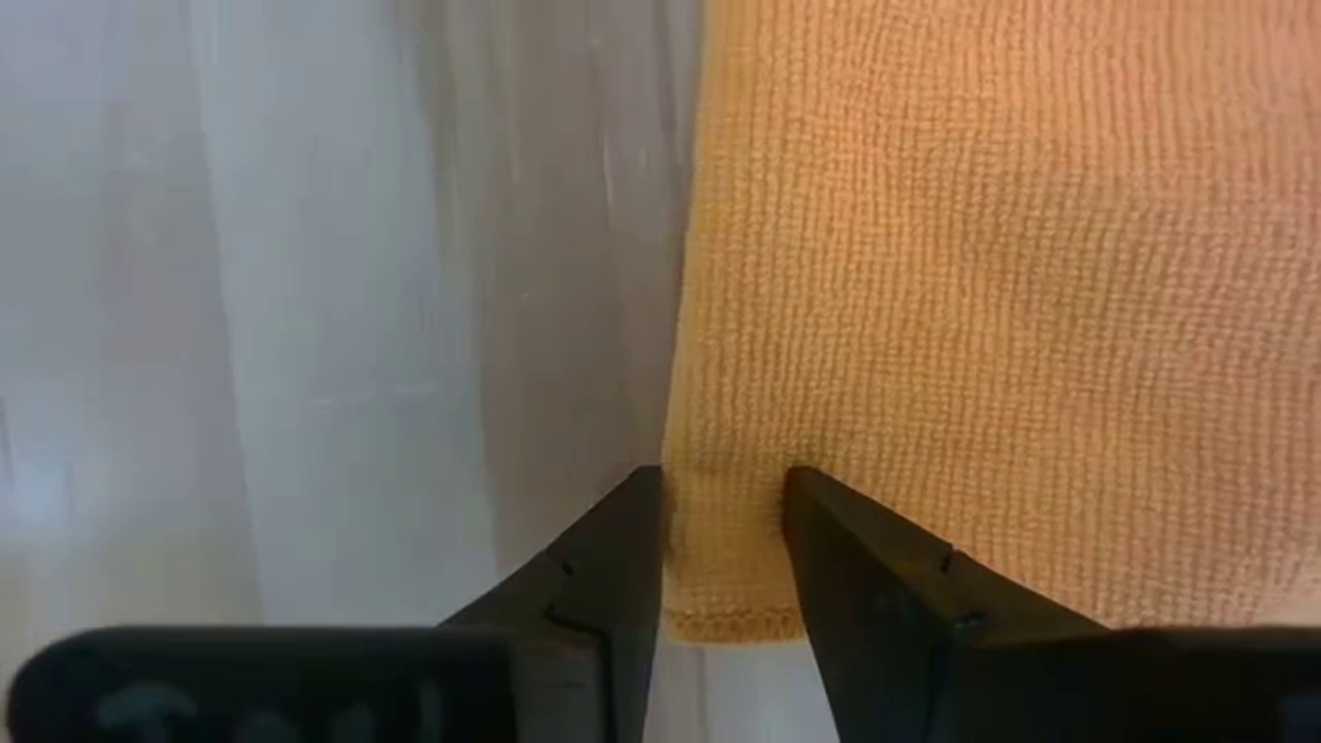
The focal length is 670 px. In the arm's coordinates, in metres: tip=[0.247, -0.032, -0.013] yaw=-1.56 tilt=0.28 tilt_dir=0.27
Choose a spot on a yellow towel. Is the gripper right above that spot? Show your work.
Yellow towel: at (1002, 316)
Spot straight below the gripper: (727, 490)
Gap right in the picture ≈ 0.043 m
Gap up in the picture ≈ 0.028 m
Picture right, in the arm's axes = (cos(yaw), sin(yaw)) = (cos(-1.56), sin(-1.56)) = (0.011, -1.000)
Picture up, in the arm's axes = (-sin(yaw), cos(yaw)) = (1.000, 0.011)
Move = gap right · picture right + gap up · picture up = 0.043 · (0.011, -1.000) + 0.028 · (1.000, 0.011) = (0.028, -0.043) m
Goal = tip + move = (0.247, -0.032) + (0.028, -0.043) = (0.275, -0.075) m
Distance to move = √(0.028² + (-0.043)²) = 0.051 m
Lined up (within 0.02 m)? 0.051 ≥ 0.02, so no
